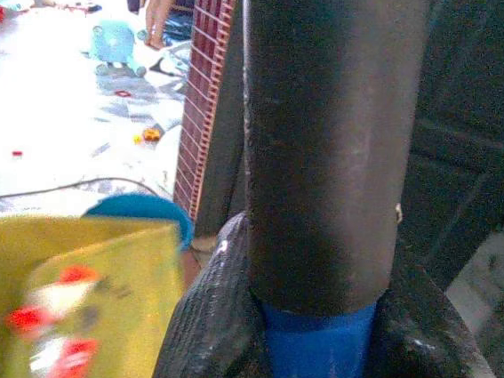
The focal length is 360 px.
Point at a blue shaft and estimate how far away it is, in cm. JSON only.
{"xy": [319, 355], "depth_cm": 6.2}
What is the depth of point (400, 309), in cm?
6.0
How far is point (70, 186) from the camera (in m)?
1.269
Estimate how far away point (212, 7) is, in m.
0.855
